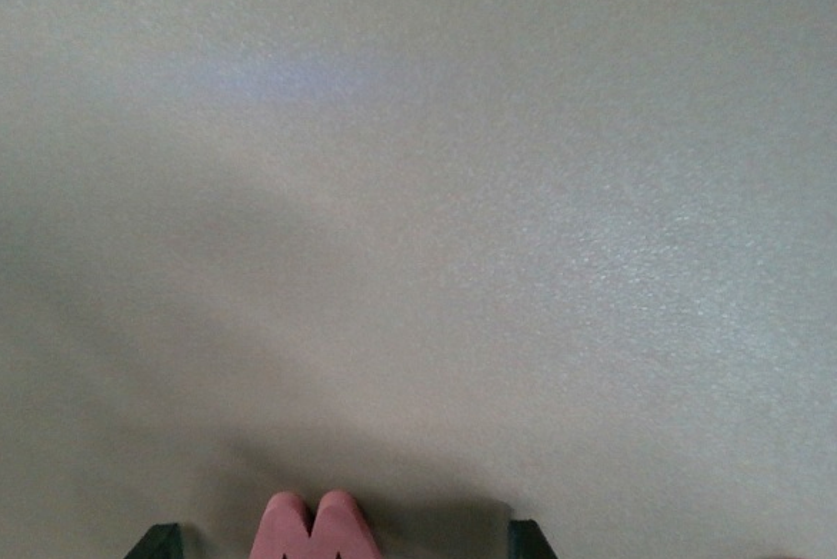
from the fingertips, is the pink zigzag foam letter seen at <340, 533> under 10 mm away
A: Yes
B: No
B
